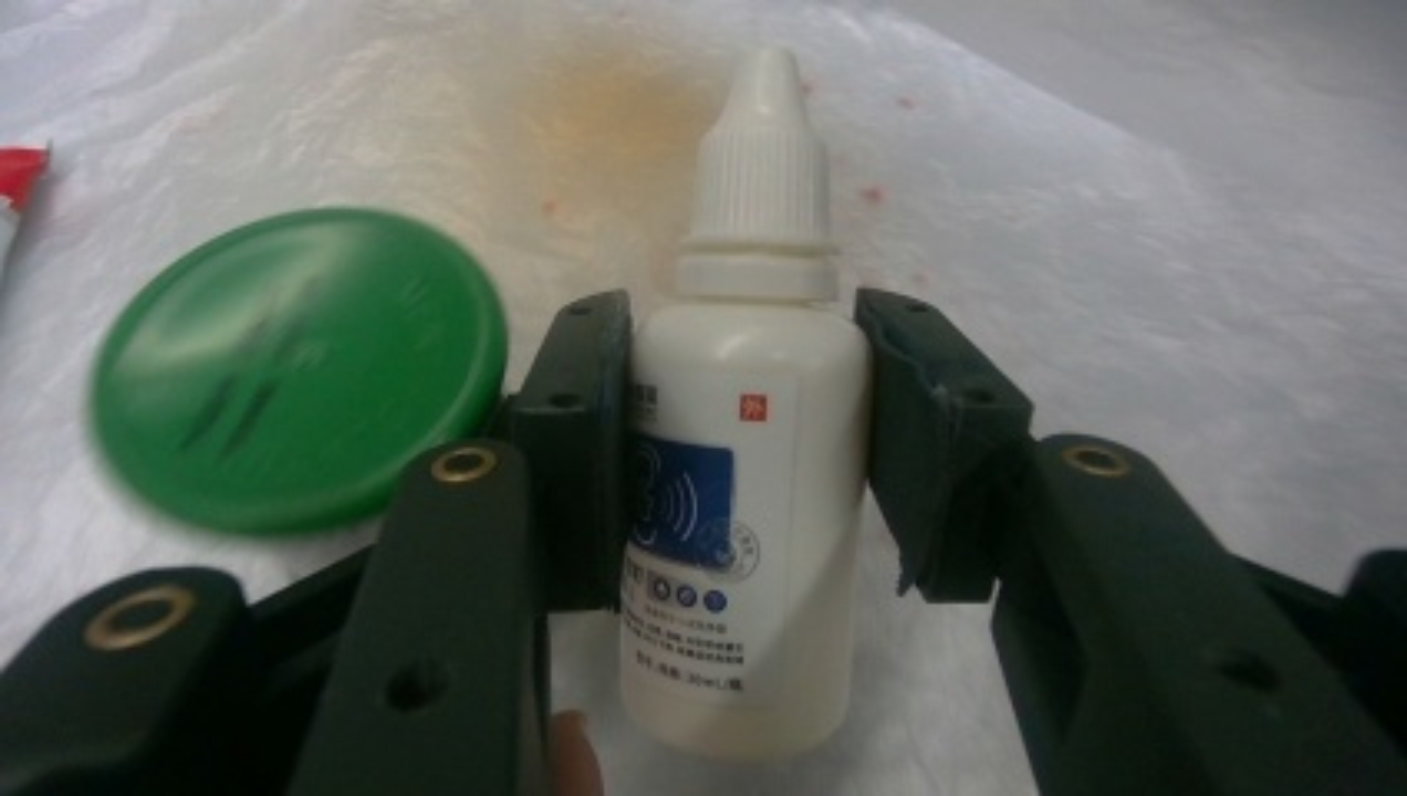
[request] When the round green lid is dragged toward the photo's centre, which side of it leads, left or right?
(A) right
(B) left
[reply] (A) right
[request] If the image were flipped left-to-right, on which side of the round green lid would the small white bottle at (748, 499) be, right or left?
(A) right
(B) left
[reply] (B) left
